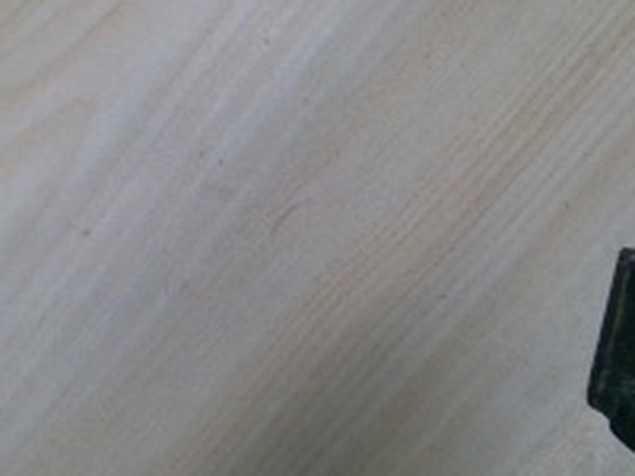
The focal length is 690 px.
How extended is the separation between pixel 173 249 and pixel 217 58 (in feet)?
0.16

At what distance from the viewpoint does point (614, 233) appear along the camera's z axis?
0.517 ft

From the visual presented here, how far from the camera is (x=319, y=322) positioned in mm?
154

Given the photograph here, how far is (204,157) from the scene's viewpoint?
16.3 centimetres

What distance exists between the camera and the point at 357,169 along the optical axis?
16.2cm

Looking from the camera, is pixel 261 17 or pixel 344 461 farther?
pixel 261 17

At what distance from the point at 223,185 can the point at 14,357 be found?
0.07 meters

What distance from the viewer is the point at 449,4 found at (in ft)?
0.56

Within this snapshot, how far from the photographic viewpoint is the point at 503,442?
14.8 centimetres

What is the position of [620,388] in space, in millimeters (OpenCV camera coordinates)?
(39, 20, 96)

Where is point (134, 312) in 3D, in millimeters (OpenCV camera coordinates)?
(-43, 17, 155)

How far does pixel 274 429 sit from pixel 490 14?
108 millimetres

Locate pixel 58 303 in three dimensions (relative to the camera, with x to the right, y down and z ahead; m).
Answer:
(-0.062, 0.015, 0.156)

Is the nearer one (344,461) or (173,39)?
(344,461)

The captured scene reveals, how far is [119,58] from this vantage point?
170 mm

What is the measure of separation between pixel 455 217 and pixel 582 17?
5.5 cm

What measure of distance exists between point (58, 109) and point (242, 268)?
0.207 feet

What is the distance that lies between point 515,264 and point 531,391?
1.06 inches

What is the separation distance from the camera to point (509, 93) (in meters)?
0.17

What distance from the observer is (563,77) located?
0.544 feet
